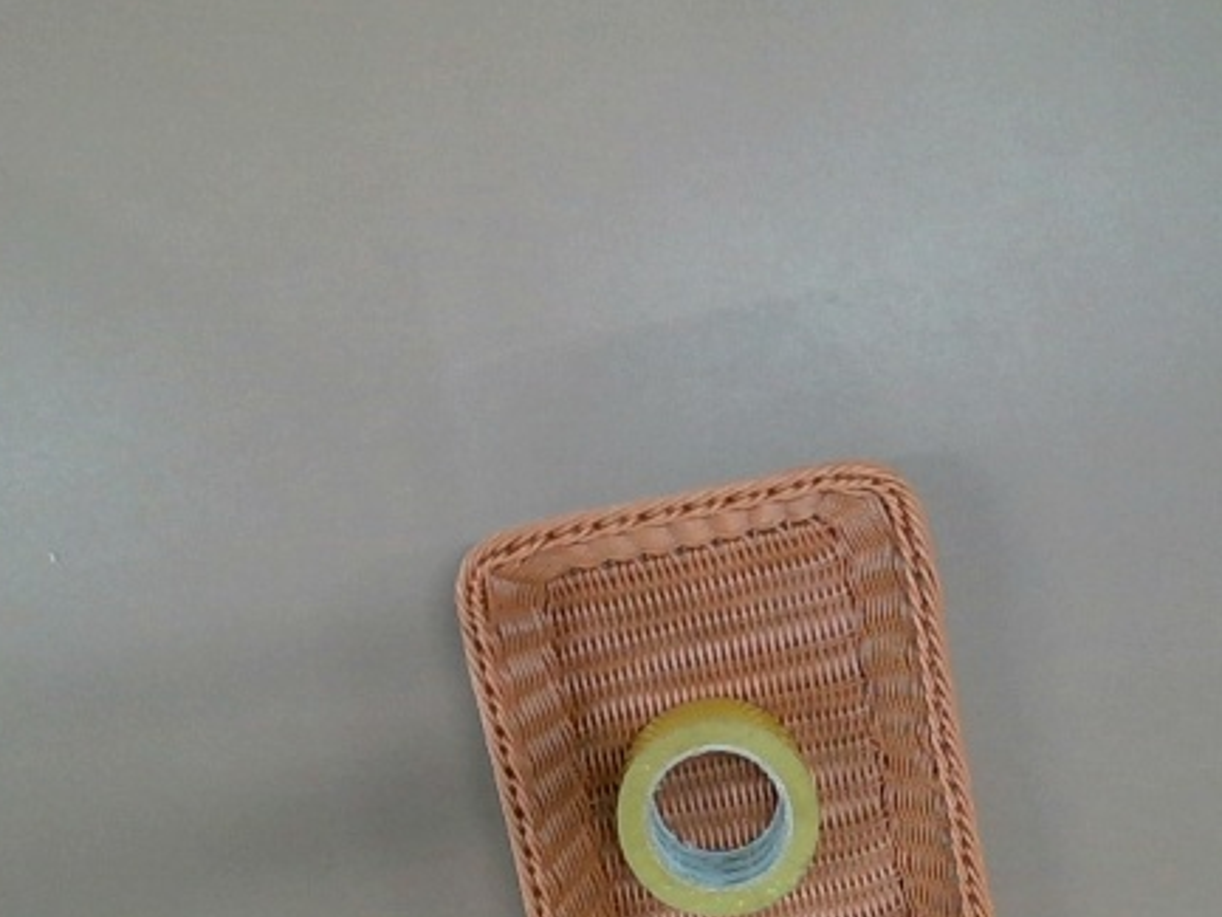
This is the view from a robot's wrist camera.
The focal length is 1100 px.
(1) Someone mistakenly called the smaller of these two the bigger one. Which did they call bigger, the tape or the basket at column 777, row 593?
Solution: the tape
(2) If a gripper can open just wide enough to grasp the tape, can it open wide enough to grasp the basket at column 777, row 593?
Solution: no
